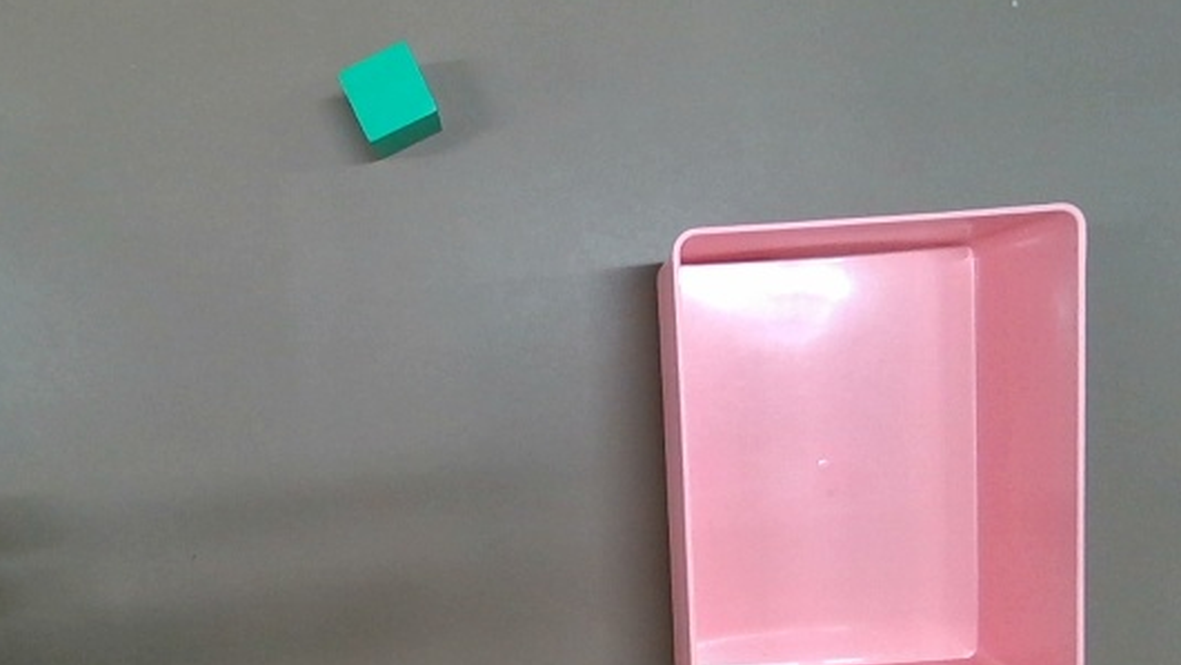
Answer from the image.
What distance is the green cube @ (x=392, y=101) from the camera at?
Somewhere near 549 mm.

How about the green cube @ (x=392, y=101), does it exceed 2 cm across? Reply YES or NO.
YES

